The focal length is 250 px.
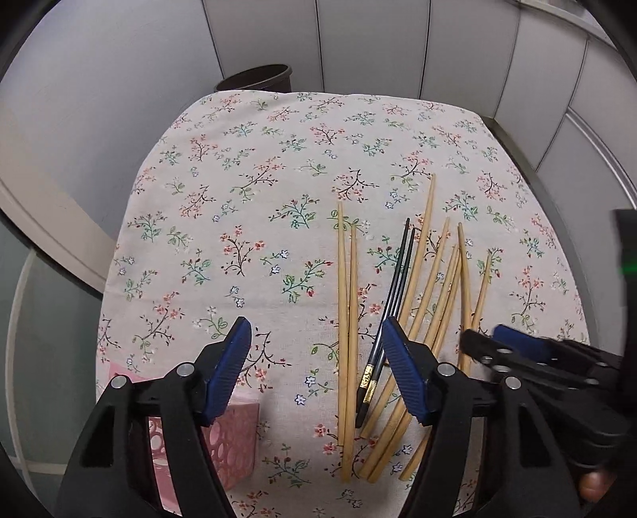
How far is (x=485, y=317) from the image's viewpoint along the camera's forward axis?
0.639 ft

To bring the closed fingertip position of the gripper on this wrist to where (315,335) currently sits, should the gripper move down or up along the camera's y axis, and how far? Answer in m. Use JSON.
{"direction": "down", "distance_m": 0.029}

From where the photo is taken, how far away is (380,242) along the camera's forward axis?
0.799 ft

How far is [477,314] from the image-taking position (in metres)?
0.195

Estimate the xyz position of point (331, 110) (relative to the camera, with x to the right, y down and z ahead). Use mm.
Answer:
(22, -260, 368)

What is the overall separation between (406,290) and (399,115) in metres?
0.312

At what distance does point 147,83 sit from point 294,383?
2.300 feet

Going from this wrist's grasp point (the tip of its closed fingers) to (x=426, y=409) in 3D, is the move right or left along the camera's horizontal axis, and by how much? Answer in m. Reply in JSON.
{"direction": "right", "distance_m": 0.033}

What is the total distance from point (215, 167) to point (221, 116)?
13.2 cm

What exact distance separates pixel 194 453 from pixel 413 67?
3.587 ft

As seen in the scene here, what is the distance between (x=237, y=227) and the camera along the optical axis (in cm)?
26.4

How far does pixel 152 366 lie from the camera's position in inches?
7.60

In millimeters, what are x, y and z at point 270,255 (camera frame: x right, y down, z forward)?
(-48, -6, 245)

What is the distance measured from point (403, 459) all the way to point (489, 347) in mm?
117

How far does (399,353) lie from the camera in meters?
0.091

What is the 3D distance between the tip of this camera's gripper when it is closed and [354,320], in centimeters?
7.9

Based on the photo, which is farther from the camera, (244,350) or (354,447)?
(354,447)

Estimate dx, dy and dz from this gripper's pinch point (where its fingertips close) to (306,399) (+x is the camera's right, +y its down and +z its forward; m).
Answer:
(-0.009, 0.078, 0.048)

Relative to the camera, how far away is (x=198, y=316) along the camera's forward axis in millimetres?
219

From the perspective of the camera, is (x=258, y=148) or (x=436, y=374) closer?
(x=436, y=374)

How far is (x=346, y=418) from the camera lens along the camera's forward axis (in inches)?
6.46

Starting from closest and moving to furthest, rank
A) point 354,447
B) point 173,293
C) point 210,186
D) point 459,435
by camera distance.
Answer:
point 459,435 < point 354,447 < point 173,293 < point 210,186

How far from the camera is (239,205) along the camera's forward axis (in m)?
0.278

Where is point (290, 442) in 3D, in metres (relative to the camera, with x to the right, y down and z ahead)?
(-0.023, 0.148, 0.160)

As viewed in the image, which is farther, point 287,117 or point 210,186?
point 287,117

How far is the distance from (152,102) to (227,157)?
0.392 metres

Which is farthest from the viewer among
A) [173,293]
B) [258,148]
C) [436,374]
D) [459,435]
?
[258,148]
